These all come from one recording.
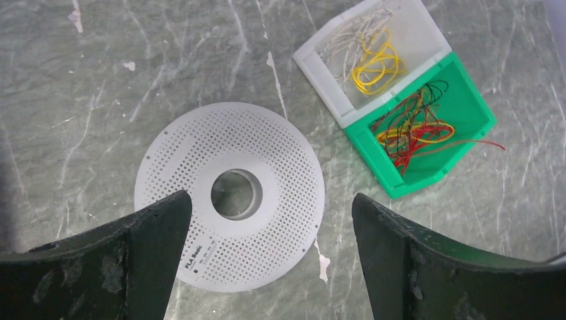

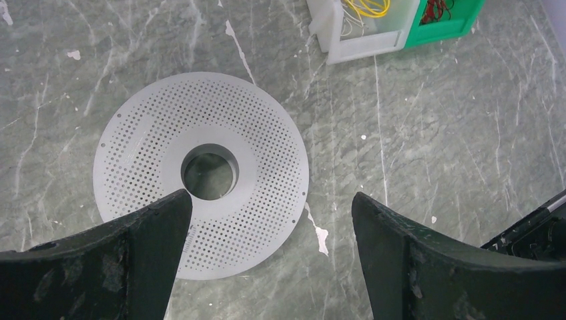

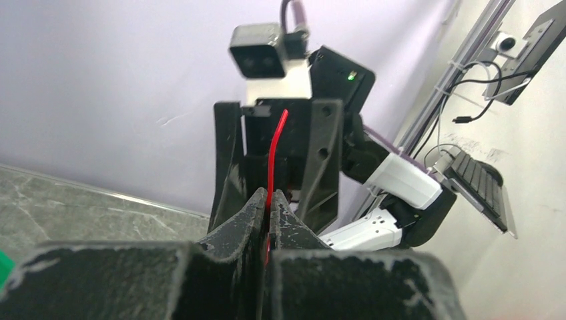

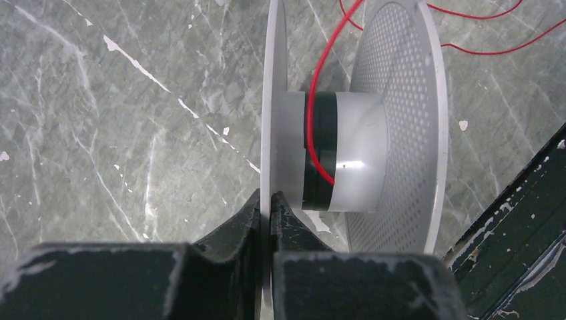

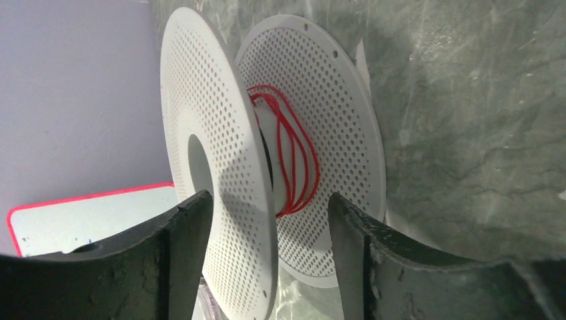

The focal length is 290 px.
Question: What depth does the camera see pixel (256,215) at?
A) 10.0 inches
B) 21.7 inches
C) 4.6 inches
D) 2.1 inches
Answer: C

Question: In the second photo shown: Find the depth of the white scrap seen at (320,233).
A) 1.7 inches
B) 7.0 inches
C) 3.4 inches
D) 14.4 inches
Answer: D

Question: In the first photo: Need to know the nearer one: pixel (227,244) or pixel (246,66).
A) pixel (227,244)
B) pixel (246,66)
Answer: A

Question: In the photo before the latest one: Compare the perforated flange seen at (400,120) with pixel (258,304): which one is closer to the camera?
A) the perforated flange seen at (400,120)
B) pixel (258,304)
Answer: B

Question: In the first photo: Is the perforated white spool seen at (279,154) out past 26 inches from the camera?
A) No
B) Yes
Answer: A

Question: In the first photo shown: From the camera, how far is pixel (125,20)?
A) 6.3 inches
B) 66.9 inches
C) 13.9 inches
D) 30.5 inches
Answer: C

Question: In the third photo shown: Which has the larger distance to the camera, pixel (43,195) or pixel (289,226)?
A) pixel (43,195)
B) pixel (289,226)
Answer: A

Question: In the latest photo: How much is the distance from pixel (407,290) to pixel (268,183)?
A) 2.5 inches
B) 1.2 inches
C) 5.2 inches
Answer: A

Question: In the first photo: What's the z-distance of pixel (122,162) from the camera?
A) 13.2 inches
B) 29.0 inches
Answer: A

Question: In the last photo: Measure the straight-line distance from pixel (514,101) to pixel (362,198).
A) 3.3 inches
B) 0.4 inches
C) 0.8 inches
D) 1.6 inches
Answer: A

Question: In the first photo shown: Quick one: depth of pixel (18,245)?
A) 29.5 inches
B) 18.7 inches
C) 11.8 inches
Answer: C

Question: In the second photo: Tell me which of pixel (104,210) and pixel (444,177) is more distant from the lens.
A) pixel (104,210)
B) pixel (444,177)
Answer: B

